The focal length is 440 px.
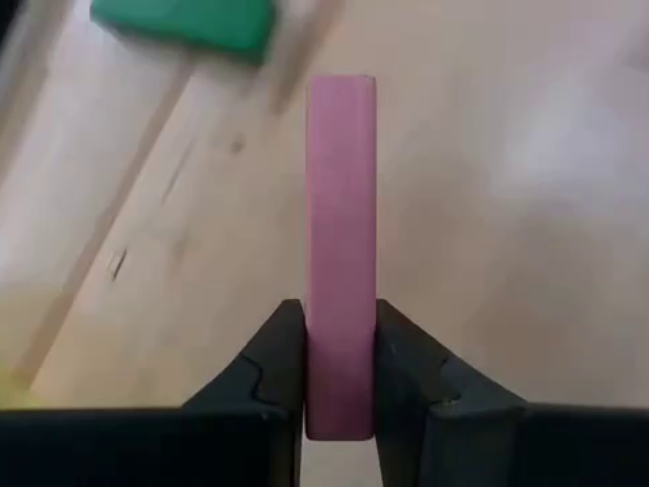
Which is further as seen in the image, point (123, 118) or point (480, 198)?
point (123, 118)

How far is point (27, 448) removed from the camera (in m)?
0.033

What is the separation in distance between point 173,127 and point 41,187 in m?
0.069

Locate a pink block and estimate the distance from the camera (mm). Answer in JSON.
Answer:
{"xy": [340, 244], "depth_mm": 82}

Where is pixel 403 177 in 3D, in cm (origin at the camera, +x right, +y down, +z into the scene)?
(2.7, -2.2, 15.2)

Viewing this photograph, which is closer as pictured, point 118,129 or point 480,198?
point 480,198

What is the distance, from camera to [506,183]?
0.146 metres

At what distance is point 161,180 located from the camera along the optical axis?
17.1 centimetres

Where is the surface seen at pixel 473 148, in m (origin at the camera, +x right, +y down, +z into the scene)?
(0.049, -0.031, 0.148)

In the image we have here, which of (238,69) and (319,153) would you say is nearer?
(319,153)

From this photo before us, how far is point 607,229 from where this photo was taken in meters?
0.140

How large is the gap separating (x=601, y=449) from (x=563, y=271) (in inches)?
4.64

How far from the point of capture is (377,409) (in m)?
0.084

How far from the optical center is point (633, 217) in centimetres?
13.9

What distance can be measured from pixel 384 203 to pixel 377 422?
85 millimetres

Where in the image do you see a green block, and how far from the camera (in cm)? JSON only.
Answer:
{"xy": [181, 22], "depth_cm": 15.9}

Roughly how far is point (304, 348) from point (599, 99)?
12.4 cm

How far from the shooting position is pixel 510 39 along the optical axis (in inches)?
5.73

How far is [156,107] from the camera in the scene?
0.562 feet
